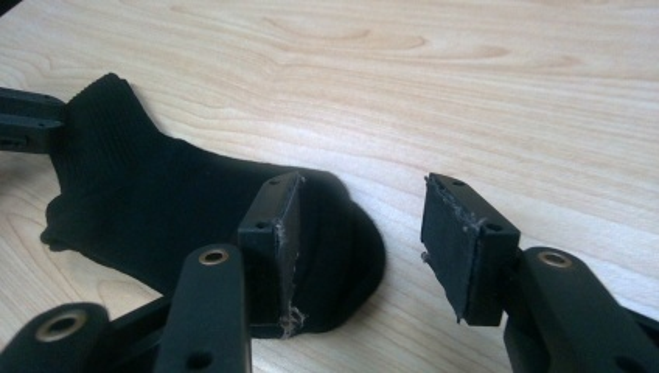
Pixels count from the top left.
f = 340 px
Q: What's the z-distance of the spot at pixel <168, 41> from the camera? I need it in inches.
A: About 11.8 inches
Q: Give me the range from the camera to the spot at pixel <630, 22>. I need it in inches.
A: About 7.7 inches
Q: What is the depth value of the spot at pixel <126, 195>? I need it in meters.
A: About 0.204 meters
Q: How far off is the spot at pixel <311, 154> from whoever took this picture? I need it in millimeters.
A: About 196 millimeters
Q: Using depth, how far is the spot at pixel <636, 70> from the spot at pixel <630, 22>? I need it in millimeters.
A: About 40 millimeters
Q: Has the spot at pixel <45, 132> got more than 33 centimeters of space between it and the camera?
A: No
